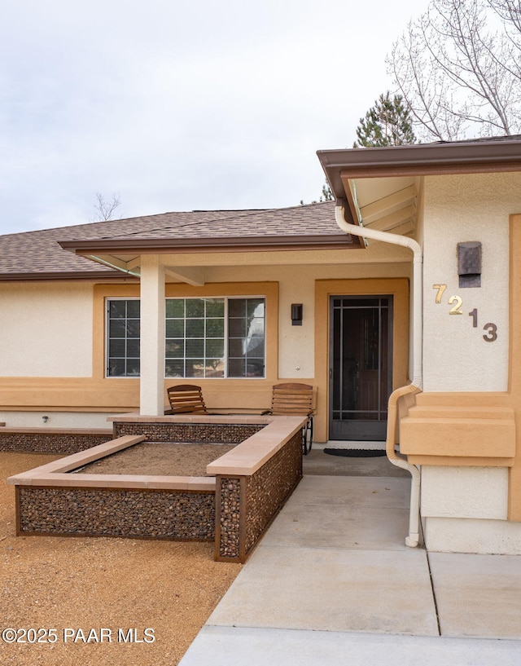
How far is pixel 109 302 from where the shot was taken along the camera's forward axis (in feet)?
34.8

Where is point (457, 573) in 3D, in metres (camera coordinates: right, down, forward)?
(1.37, 1.68, 4.36)

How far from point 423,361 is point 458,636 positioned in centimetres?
212

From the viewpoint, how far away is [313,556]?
476cm

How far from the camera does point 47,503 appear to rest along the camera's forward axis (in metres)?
5.39

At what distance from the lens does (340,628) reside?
11.6 ft

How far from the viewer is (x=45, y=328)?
10.7 meters

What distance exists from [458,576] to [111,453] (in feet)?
13.3

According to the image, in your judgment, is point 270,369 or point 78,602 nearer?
point 78,602

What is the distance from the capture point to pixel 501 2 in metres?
16.0

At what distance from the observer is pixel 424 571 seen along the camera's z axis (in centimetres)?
443

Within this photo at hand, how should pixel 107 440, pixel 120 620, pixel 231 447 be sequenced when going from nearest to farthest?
pixel 120 620
pixel 231 447
pixel 107 440

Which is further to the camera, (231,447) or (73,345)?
(73,345)

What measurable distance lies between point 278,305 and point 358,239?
2.70 metres

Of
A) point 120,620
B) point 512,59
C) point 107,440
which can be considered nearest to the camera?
point 120,620

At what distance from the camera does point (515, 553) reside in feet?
15.5

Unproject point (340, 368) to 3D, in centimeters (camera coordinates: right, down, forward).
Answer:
(128, 57, 994)

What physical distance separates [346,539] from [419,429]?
46.4 inches

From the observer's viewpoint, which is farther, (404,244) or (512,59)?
(512,59)

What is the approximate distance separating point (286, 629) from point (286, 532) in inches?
72.4

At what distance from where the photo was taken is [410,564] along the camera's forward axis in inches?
180

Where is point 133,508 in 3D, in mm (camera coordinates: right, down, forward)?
(-1067, 1475, 5266)

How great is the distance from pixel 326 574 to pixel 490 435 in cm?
157
